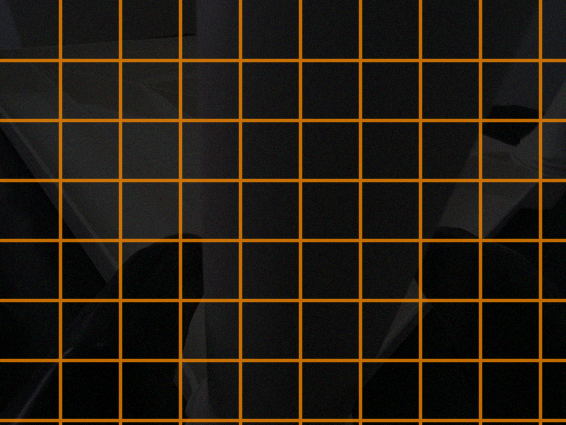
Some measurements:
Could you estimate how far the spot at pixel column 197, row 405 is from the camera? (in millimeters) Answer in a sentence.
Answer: By my estimate, the spot at pixel column 197, row 405 is 94 millimetres from the camera.
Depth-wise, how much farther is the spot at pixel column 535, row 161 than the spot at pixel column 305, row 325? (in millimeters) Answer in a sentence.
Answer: The extra depth of the spot at pixel column 535, row 161 over the spot at pixel column 305, row 325 is 194 millimetres.
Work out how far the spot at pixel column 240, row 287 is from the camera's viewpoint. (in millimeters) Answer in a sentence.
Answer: The photo places the spot at pixel column 240, row 287 at a depth of 61 millimetres.
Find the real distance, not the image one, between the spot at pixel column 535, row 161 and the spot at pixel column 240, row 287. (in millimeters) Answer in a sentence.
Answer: The distance separating the spot at pixel column 535, row 161 and the spot at pixel column 240, row 287 is roughly 273 millimetres.
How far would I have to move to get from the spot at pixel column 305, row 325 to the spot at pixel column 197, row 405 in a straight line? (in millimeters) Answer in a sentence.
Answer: As the crow flies, the spot at pixel column 305, row 325 to the spot at pixel column 197, row 405 is 52 millimetres.
